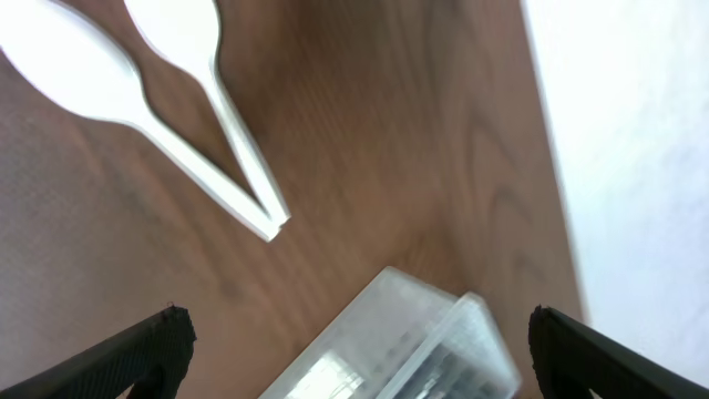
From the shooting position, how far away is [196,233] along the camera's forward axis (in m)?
0.214

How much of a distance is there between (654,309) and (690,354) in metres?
0.076

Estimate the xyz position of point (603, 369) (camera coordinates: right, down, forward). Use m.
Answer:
(0.046, 0.032, 0.066)

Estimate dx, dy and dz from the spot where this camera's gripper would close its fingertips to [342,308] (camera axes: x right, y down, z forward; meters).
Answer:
(-0.011, 0.055, 0.199)

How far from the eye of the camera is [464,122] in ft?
1.058

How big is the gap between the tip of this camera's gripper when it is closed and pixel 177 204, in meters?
0.151

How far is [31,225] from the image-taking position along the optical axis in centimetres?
16.9

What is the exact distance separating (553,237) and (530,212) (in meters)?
0.080

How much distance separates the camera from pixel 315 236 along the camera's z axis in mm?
262

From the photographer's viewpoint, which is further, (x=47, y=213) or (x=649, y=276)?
(x=649, y=276)

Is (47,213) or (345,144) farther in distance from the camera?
(345,144)

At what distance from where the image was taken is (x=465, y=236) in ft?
1.189

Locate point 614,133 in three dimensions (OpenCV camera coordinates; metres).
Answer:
(0.239, -0.062, 0.331)

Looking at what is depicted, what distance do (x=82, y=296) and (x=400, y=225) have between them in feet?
0.720

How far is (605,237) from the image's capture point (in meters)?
0.427

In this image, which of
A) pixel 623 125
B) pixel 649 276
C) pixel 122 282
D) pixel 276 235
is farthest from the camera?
pixel 649 276

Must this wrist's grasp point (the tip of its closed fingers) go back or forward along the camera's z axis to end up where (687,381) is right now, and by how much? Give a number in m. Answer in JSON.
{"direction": "back", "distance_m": 0.038}

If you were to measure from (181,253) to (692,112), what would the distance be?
1.244 feet

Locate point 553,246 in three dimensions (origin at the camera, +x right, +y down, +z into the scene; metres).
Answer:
(0.261, 0.062, 0.475)

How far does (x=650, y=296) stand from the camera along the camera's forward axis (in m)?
0.435

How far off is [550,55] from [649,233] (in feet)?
0.712

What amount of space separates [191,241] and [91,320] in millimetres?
65

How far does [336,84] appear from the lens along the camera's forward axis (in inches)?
9.53

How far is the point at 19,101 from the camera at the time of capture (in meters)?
0.157

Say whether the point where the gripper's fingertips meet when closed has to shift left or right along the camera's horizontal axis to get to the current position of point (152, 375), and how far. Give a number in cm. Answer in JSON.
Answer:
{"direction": "left", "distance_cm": 4.6}

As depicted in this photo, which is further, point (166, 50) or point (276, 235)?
point (276, 235)

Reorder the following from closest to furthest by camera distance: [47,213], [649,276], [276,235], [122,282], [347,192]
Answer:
[47,213] → [122,282] → [276,235] → [347,192] → [649,276]
